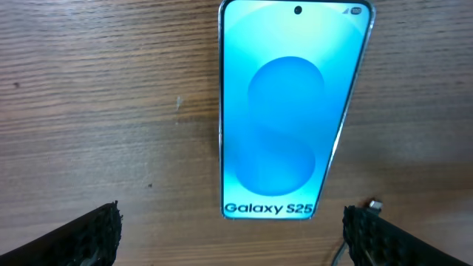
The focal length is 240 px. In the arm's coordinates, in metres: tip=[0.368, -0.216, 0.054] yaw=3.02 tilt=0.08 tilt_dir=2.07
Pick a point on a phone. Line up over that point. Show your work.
Phone: at (293, 43)
Going straight down, the gripper lands at: (231, 144)
Gap right in the picture ~ 0.029 m
Gap up in the picture ~ 0.058 m
Picture right, in the arm's axes = (cos(yaw), sin(yaw)) = (cos(3.02), sin(3.02)) = (-0.993, 0.121)
Picture up, in the arm's axes = (-sin(yaw), cos(yaw)) = (-0.121, -0.993)
Move = gap right * picture right + gap up * picture up = 0.029 * (-0.993, 0.121) + 0.058 * (-0.121, -0.993) = (-0.036, -0.054) m
Target = tip + move = (0.368, -0.216) + (-0.036, -0.054) = (0.332, -0.270) m
Distance to move = sqrt((-0.036)**2 + (-0.054)**2) = 0.065 m
Already lined up (within 0.02 m)? 0.065 >= 0.02, so no
